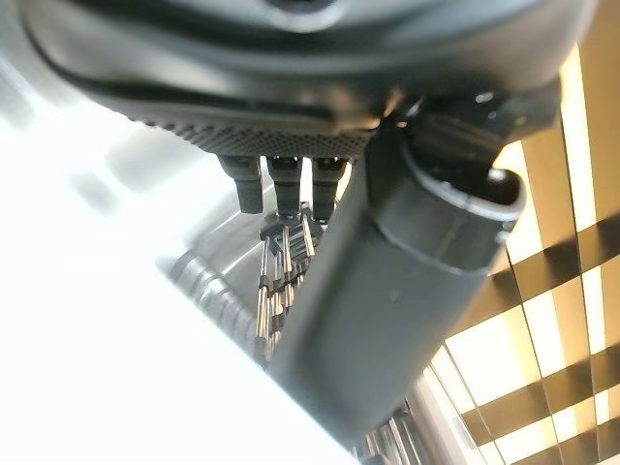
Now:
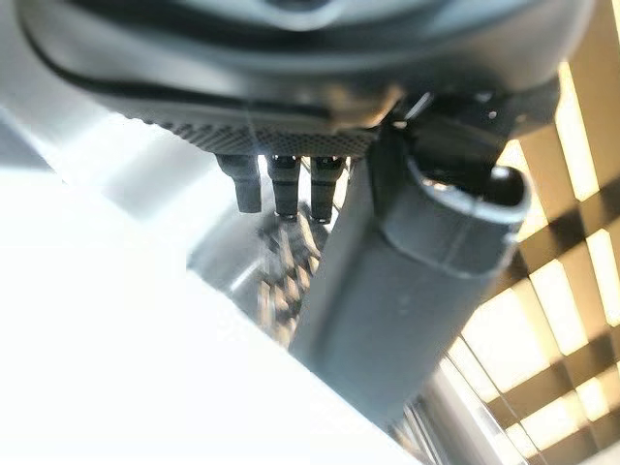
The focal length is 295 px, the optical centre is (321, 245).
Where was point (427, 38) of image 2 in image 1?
on the gripper
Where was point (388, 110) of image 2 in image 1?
on the gripper
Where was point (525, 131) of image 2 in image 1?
on the gripper
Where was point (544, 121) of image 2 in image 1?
on the gripper
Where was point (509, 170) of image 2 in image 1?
on the gripper
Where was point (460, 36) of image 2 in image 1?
on the gripper
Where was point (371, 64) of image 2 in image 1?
on the gripper
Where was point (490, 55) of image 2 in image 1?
on the gripper
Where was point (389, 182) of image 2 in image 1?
on the gripper
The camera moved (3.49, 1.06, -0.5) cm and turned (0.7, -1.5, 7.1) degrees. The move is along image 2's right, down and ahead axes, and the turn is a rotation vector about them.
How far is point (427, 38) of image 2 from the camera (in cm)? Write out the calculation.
Match in image 1: it moves with the camera, so can't triangulate
Depth by eye ≈ 4.3 cm
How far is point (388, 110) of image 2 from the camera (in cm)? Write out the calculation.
Match in image 1: it moves with the camera, so can't triangulate
Depth by eye ≈ 5.5 cm
